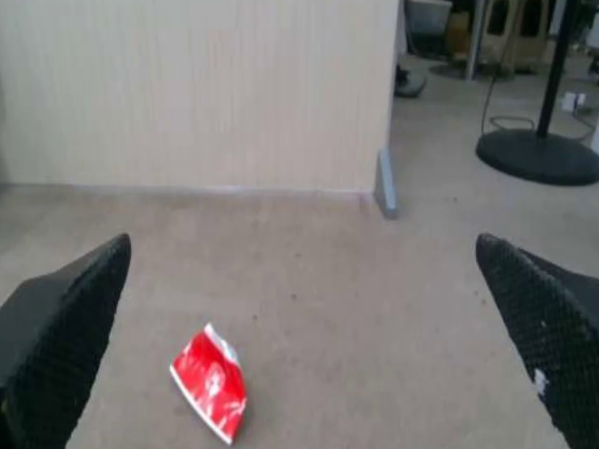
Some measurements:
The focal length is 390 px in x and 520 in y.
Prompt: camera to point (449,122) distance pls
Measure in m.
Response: 1.921 m

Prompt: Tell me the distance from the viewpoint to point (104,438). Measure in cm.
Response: 53.3 cm

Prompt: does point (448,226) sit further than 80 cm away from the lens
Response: yes

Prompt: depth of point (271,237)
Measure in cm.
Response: 100.6 cm

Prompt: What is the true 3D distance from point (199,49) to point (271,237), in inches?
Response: 17.3 in

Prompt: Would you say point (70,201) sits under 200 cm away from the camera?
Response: yes

